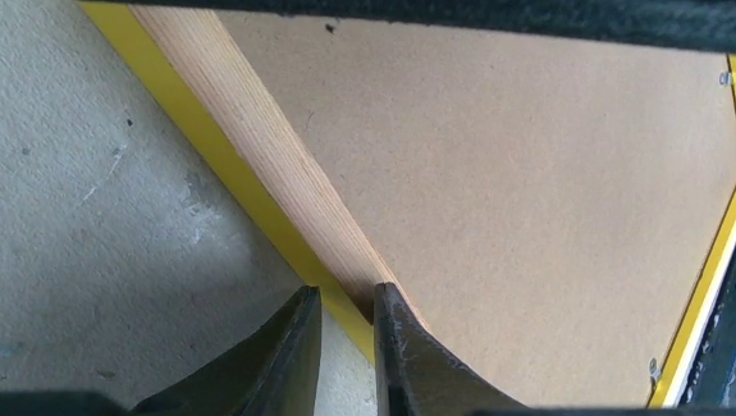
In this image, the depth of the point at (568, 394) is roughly 0.254 m.
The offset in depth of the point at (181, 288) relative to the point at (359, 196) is -0.025 m.
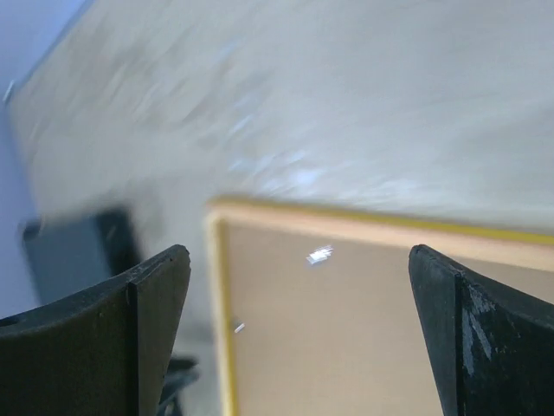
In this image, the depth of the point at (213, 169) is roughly 0.376 m.
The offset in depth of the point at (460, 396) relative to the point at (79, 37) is -0.393 m.
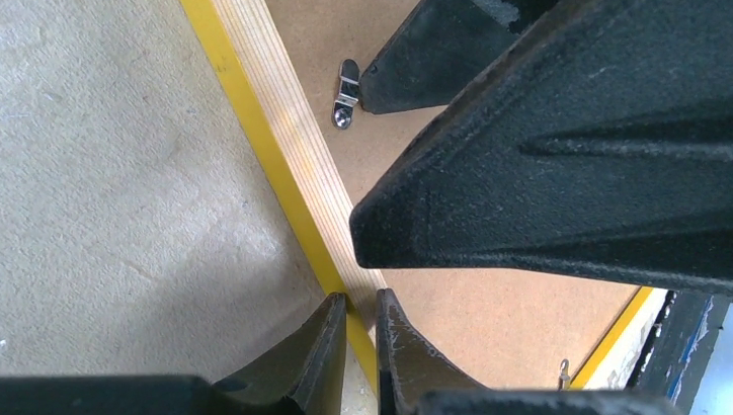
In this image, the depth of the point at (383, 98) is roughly 0.149 m.
